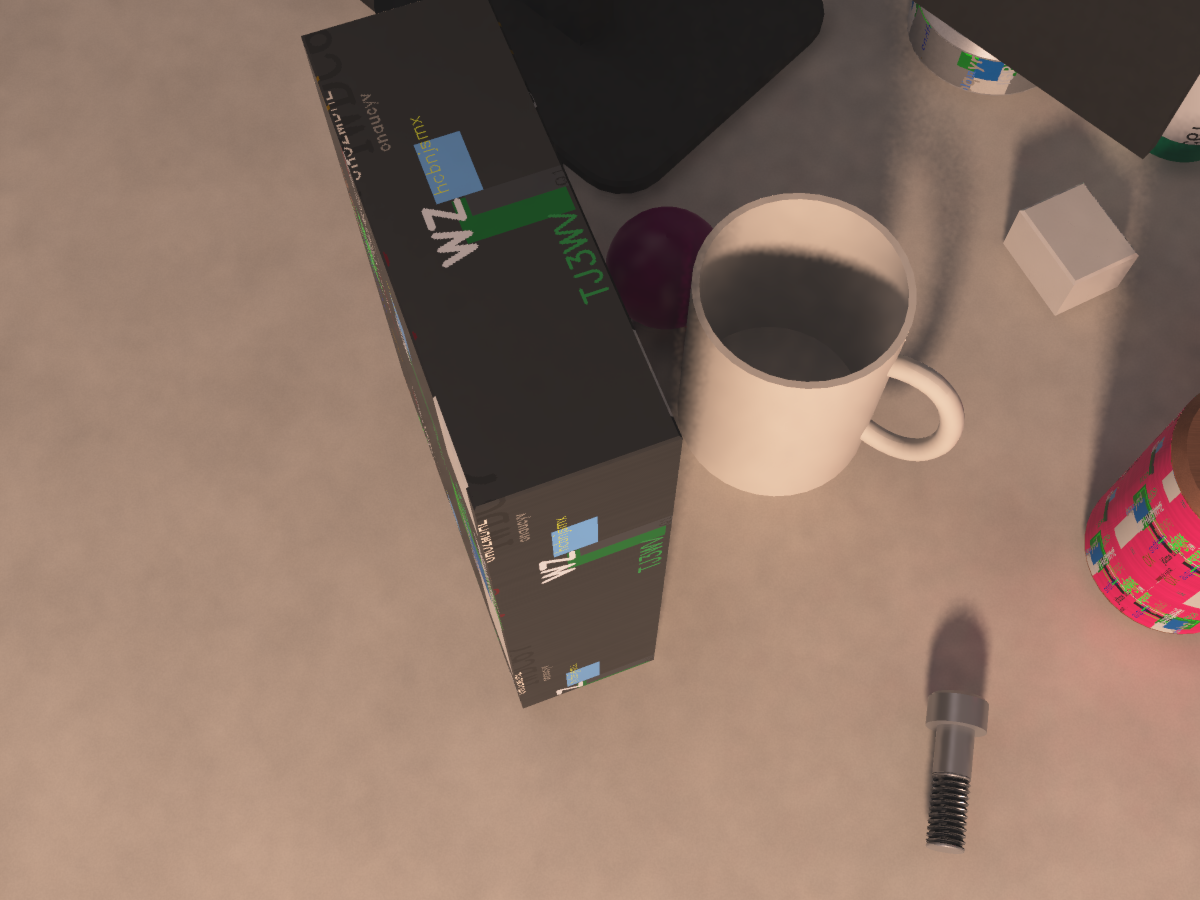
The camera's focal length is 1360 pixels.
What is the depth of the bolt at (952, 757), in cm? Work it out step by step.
Real size ≈ 6.4 cm
Edges: (943, 852), (959, 691)
Size in the image = √((959 − 943)² + (852 − 691)²) = 162 px
Depth = focal length × real size / size in the image = 1360 × 6.4 / 162 = 53.7 cm
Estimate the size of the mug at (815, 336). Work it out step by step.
Real size ≈ 10.2 cm
Edges: (681, 371), (914, 311)
Size in the image = √((914 − 681)² + (371 − 311)²) = 241 px
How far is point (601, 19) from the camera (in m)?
0.71
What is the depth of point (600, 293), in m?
0.39
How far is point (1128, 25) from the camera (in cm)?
47.6
